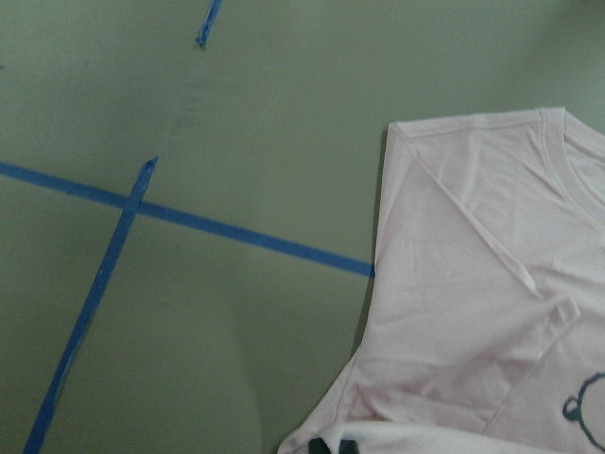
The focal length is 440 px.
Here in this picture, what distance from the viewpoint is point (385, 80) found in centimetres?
36.4

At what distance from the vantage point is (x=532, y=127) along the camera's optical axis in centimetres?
36.3

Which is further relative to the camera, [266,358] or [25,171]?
[25,171]

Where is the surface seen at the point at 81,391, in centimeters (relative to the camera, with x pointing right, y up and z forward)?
(-12.7, -9.3, 25.3)

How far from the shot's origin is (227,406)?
0.849 feet

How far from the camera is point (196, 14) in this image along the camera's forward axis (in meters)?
0.37

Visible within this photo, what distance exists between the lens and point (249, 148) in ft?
1.07

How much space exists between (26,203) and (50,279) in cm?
5.7

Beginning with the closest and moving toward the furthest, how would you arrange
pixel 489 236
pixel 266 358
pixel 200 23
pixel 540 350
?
pixel 266 358 → pixel 540 350 → pixel 489 236 → pixel 200 23

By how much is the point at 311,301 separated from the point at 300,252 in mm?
35

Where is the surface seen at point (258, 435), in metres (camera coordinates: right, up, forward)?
(-0.026, -0.119, 0.255)

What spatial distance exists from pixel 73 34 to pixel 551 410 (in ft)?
1.43

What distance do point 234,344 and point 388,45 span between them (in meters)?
0.28

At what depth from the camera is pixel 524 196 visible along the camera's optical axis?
1.106ft

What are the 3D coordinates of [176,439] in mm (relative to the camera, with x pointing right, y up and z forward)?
(-72, -119, 249)

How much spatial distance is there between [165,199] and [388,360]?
18.2 cm

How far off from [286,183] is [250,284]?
3.12 inches

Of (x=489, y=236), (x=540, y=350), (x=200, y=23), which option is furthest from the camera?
(x=200, y=23)

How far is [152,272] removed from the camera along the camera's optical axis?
0.28 meters

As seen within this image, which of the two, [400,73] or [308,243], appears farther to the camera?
[400,73]

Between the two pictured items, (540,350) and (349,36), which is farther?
(349,36)

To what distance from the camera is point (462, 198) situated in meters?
0.33

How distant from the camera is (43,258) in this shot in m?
0.28
